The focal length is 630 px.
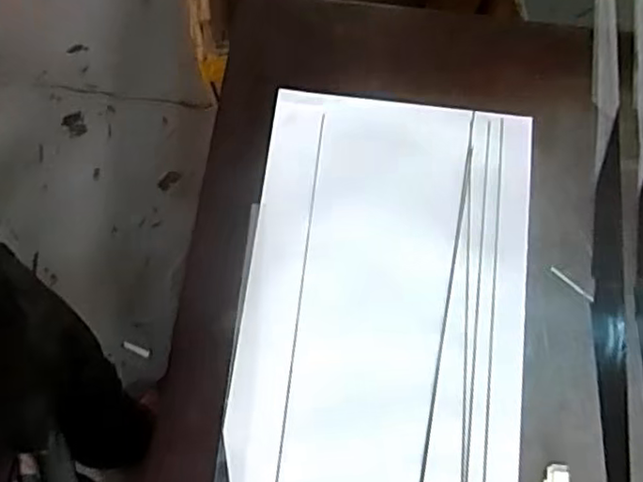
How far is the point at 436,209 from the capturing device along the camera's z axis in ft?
1.825

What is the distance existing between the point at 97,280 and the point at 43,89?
49.9 centimetres

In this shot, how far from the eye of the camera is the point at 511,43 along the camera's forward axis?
1.950 ft

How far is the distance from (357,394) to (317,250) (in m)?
0.126

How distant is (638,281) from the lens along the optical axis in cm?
53.3

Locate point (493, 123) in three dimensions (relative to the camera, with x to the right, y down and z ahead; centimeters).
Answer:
(15.8, -10.8, 58.0)

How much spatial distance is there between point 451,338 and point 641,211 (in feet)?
0.671

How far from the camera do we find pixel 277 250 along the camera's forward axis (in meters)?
0.546

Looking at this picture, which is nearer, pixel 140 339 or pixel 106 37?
pixel 140 339

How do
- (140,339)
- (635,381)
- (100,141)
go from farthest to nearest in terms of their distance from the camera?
(100,141) > (140,339) > (635,381)

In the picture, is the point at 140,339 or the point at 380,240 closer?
the point at 380,240

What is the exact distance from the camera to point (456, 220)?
557mm

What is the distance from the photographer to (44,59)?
152.2cm

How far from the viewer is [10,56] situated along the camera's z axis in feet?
4.990

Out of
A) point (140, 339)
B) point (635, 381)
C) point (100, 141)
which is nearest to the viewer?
point (635, 381)

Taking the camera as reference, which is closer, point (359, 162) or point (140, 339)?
point (359, 162)

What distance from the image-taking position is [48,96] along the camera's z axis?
58.91 inches

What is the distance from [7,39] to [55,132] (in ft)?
0.903

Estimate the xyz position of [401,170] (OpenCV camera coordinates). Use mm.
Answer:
(72, -63, 567)

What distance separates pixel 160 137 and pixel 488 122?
101.3cm

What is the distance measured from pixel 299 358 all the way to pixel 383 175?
0.178m

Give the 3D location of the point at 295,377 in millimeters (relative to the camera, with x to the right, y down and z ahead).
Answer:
(-22, 114, 524)

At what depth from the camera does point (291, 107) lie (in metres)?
0.581
